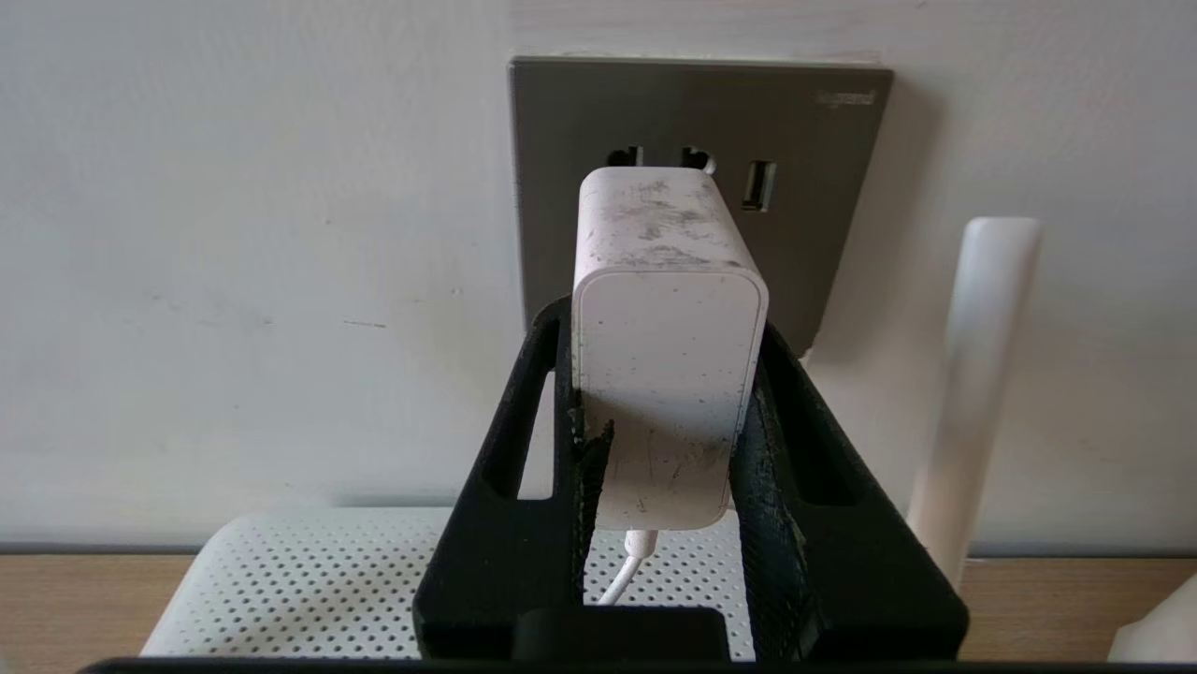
Q: i wonder if the white adapter at pixel (x=665, y=338) is wider than 0.04 meters
Reply YES or NO.
A: NO
Q: Next: overall length of the white adapter at pixel (x=665, y=338). Report lengths in m. Digits only.
A: 0.071
Q: Which has the larger distance to the camera, the dark grey wall socket at pixel (x=813, y=122) or the white router at pixel (x=318, y=579)?
A: white router
Q: Give the depth of the white adapter at pixel (x=665, y=338) relative to the camera. Report lengths in m. Digits only.
A: 0.095
